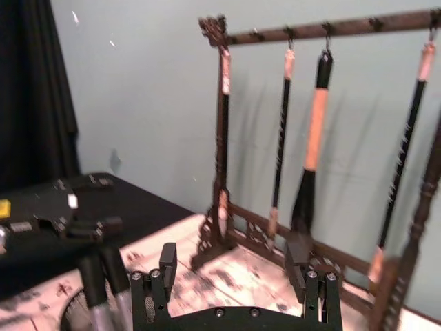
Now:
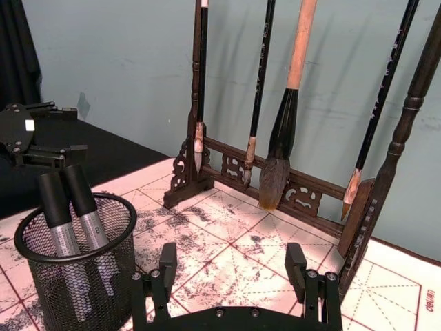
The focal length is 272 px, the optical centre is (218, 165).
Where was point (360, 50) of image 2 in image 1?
[374, 122]
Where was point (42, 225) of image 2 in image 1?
[82, 304]
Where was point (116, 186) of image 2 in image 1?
[144, 246]
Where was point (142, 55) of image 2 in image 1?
[169, 119]
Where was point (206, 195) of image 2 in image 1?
[231, 256]
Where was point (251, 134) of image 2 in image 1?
[273, 205]
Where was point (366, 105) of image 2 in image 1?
[385, 172]
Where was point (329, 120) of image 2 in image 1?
[349, 184]
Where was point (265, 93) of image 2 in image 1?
[286, 156]
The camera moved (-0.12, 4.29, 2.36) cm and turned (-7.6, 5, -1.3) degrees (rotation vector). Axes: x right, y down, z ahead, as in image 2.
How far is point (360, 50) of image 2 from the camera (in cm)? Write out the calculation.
In image 1: (374, 122)
Lens distortion: small
Corrected for the turn = (374, 122) rotated by (7.6, -5, 1.3) degrees = (349, 90)
Disparity in y = 90 - 50 = 40 px
Pixels from centre = 90 - 165 = -75 px
Depth = (focal length * move down - pixels from centre * move ahead) / disparity = (272 * 4.29 - (-75) * 2.36) / 40 = (1166.88 - (-177)) / 40 = 1343.88 / 40 = 33.6 cm
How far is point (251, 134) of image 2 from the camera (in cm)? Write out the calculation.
In image 1: (273, 205)
Lens distortion: small
Corrected for the turn = (273, 205) rotated by (7.6, -5, 1.3) degrees = (248, 169)
Disparity in y = 169 - 134 = 35 px
Pixels from centre = 169 - 165 = 4 px
Depth = (focal length * move down - pixels from centre * move ahead) / disparity = (272 * 4.29 - 4 * 2.36) / 35 = (1166.88 - 9.44) / 35 = 1157.44 / 35 = 33.1 cm
